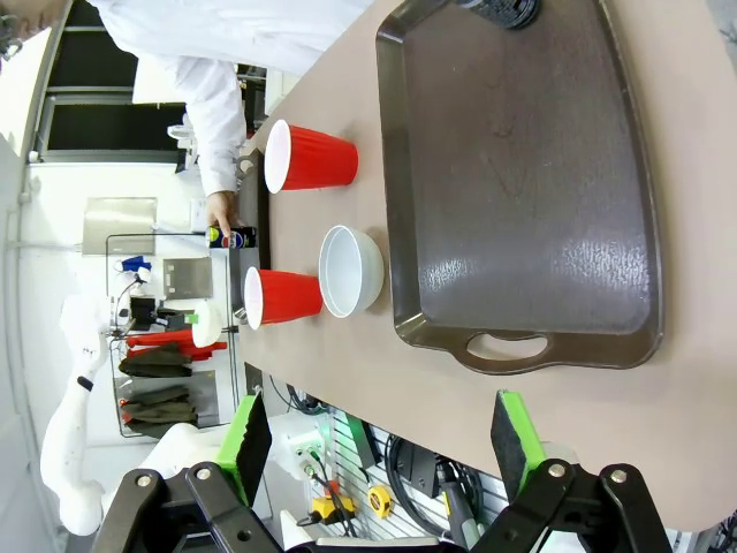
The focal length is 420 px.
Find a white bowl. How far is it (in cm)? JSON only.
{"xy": [339, 271], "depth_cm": 55.8}
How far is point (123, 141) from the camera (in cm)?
357.9
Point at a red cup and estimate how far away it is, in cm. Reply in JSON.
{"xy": [303, 158], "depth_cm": 49.6}
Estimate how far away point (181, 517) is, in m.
0.100
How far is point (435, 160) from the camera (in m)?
0.412
